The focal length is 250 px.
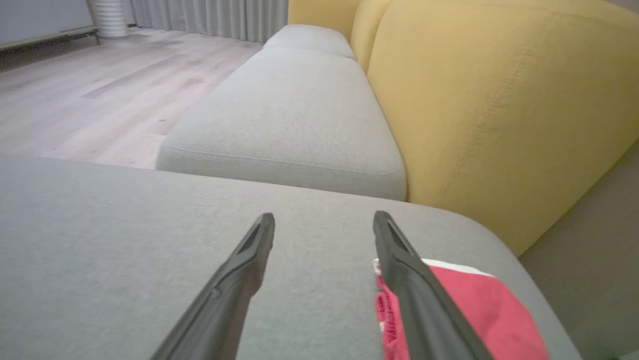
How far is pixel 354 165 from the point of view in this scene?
1.692ft

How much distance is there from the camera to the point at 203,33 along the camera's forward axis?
10.089ft

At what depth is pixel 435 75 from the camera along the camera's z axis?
531 millimetres

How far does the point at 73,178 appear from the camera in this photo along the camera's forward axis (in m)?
0.325

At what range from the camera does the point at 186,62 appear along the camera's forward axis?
205.9cm

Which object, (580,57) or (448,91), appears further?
(448,91)

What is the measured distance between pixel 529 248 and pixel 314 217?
56.6cm

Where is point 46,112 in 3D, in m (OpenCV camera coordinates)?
(-1.384, -0.442, 1.169)

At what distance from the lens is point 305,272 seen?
0.846ft

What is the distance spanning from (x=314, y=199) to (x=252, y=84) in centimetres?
53.8

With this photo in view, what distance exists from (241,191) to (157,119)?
122.2 centimetres

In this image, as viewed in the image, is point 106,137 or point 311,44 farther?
point 311,44

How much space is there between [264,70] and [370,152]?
1.894ft

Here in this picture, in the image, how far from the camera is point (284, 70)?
0.895 metres

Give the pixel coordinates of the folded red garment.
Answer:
[465, 305]

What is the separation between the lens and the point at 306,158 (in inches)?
19.94

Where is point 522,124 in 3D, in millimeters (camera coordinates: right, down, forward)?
(315, -117, 371)

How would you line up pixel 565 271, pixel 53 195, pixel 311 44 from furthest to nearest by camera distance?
pixel 311 44 > pixel 565 271 > pixel 53 195
